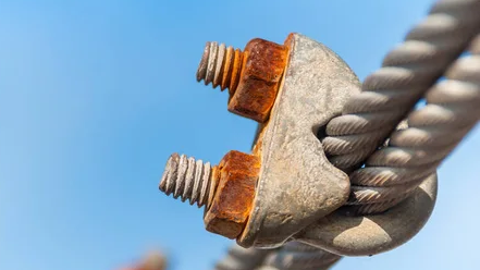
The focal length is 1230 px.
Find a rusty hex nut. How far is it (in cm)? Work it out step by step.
Pixel: (232, 194)
Opposite edges: (221, 234), (244, 152)
Span in pixels = sqrt((244 - 221)**2 + (234 - 152)**2) = 85 px
True span ~ 1.8 cm
Distance = focal length * true span / span in pixels = 1230 * 1.8 / 85 = 26.0 cm
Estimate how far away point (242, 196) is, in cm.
26.0
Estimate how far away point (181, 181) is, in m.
0.266
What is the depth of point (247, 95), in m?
0.264
